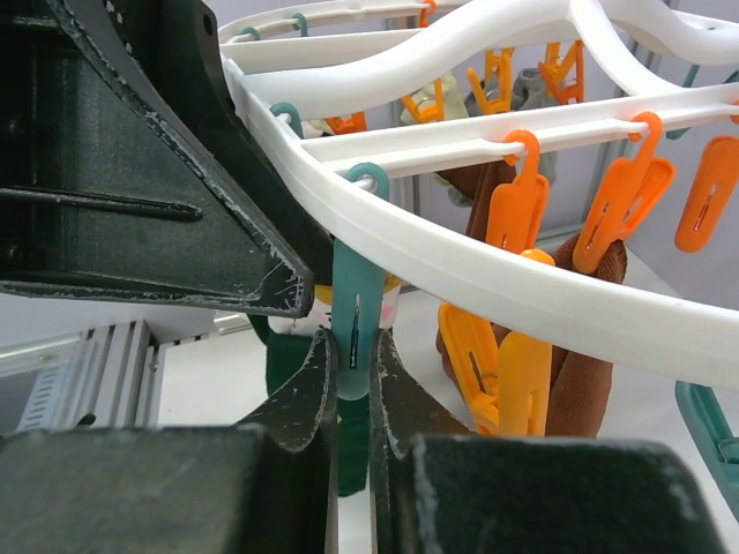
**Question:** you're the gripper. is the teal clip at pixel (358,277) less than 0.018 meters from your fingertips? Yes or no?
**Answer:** No.

